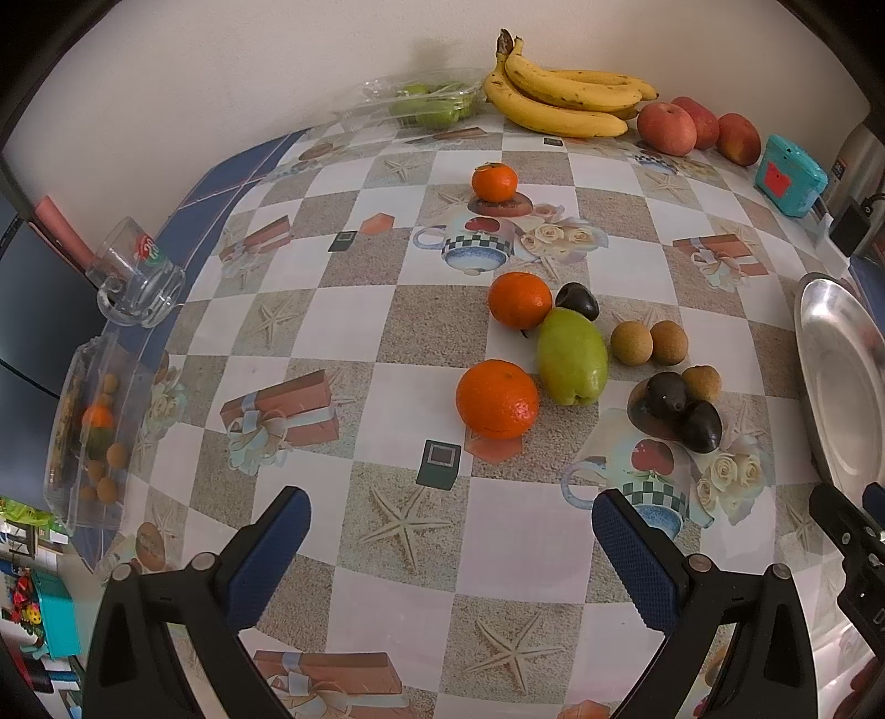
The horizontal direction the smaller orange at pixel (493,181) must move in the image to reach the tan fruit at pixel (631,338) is right.
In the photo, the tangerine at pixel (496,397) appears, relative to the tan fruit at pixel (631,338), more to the left.
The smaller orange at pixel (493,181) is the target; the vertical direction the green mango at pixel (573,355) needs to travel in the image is up.
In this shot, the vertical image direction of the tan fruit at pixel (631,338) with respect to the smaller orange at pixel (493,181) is down.
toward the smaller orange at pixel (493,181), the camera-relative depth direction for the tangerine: farther
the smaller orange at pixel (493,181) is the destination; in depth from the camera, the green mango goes farther
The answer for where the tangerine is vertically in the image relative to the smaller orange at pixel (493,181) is down.
